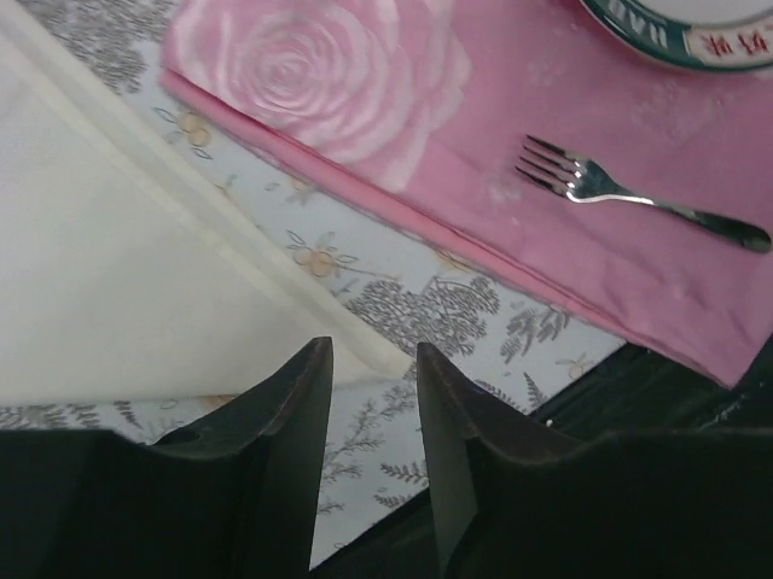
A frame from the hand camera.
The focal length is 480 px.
- Can you tell me the distance from the gripper's fingers to the napkin at pixel column 134, row 278?
[A] 7.9 cm
[B] 14.7 cm
[C] 4.2 cm
[D] 27.6 cm
- B
- Can you tell me the distance from the gripper's fingers to the pink placemat at pixel column 364, row 72?
[A] 8.9 cm
[B] 13.8 cm
- B
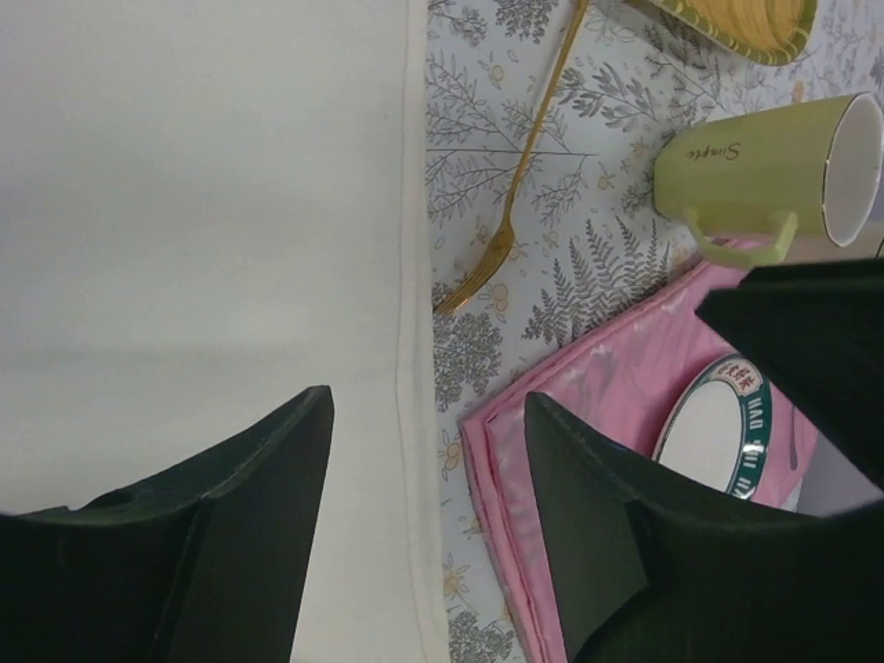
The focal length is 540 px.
- Can you tell me the distance from the gripper's fingers to the floral cloth at pixel column 587, row 173?
[A] 48.2 cm
[B] 94.6 cm
[C] 24.6 cm
[D] 12.5 cm
- C
- Can you tell me the distance from the gripper's fingers to the green mug at pixel column 765, row 173?
[A] 86.2 cm
[B] 48.3 cm
[C] 27.0 cm
[D] 153.8 cm
- C
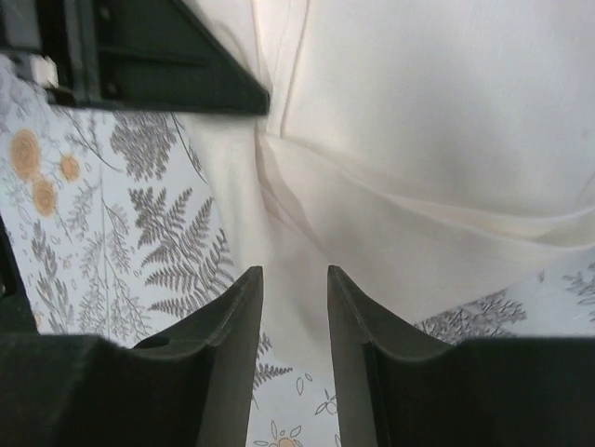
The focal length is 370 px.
- Can you tell me the distance from the gripper's fingers to the napkin at pixel column 418, row 141?
[A] 5.6 cm
[B] 8.6 cm
[C] 3.7 cm
- B
